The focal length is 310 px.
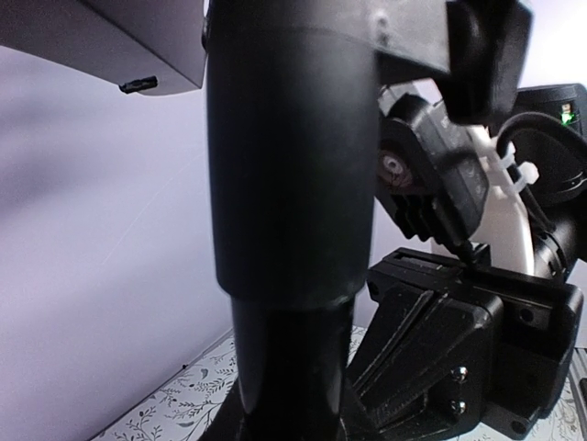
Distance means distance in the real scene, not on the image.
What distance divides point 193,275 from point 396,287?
0.470 metres

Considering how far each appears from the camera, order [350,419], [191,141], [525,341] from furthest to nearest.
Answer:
[191,141] > [525,341] > [350,419]

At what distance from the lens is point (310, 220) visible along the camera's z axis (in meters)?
0.042

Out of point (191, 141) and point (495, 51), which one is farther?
point (191, 141)

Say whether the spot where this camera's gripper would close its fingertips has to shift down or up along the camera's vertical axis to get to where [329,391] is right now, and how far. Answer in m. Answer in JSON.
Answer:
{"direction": "up", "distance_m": 0.018}

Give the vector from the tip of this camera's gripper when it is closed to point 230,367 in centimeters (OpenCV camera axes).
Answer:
(-11.0, 22.2, 42.4)

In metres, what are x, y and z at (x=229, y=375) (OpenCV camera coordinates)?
(-0.108, 0.280, 0.497)

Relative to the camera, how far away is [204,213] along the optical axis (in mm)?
537

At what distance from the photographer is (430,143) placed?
76 millimetres

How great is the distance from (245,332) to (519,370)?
0.364 feet

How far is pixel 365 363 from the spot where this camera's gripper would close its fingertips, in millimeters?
31

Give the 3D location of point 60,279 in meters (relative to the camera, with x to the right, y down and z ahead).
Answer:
(-0.282, 0.077, 0.306)

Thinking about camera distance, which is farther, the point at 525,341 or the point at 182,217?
the point at 182,217

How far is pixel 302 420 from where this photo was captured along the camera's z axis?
0.053 m

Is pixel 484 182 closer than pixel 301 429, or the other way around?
pixel 301 429

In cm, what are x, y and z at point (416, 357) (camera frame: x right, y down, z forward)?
(4.3, 4.8, 9.3)

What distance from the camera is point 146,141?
403 millimetres

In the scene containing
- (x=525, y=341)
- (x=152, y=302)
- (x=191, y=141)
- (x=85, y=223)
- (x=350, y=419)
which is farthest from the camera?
(x=191, y=141)

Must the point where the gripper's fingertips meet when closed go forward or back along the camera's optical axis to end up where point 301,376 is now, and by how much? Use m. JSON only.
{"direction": "back", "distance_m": 0.043}

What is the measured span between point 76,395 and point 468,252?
48.6 centimetres

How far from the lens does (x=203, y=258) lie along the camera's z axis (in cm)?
54.9

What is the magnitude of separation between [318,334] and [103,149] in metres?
0.397

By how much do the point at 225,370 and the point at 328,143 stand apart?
1.840ft

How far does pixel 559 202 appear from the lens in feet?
0.401

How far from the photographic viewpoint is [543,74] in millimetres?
406

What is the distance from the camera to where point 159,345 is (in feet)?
1.523

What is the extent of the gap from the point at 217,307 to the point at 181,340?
0.110 m
